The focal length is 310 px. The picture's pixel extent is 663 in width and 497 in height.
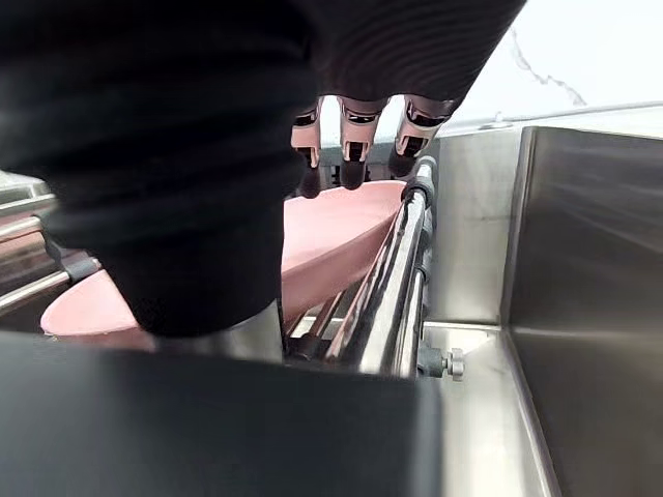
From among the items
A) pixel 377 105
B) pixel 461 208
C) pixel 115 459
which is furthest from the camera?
pixel 461 208

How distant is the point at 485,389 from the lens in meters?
0.279

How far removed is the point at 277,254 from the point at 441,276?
29.3 cm

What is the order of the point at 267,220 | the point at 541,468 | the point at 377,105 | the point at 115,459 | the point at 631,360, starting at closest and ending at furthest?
the point at 115,459, the point at 267,220, the point at 377,105, the point at 631,360, the point at 541,468

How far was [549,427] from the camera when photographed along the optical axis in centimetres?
23.0

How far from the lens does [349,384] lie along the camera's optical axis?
0.038m

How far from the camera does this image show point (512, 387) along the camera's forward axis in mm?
274

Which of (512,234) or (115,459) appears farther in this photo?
(512,234)

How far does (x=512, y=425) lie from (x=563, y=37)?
0.415 metres

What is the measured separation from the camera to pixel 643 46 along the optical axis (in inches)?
12.95

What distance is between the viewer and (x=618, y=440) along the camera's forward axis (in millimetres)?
158

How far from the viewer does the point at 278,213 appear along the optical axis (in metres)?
0.062

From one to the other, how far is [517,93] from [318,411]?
46.8 centimetres

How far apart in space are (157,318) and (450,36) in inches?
3.19

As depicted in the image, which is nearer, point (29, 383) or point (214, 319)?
point (29, 383)

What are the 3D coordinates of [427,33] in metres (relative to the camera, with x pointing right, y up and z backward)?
(0.021, 0.044, -0.062)

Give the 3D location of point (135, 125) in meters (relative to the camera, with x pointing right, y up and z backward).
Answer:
(-0.027, 0.019, -0.045)

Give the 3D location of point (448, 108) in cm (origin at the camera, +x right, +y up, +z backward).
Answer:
(3.6, 4.4, -9.1)

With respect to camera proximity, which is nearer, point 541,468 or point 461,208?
point 541,468

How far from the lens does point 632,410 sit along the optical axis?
0.152 meters

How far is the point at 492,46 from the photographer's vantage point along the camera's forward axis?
0.225 feet

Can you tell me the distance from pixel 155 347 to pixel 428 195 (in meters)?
0.119

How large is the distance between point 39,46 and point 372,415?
6.2cm
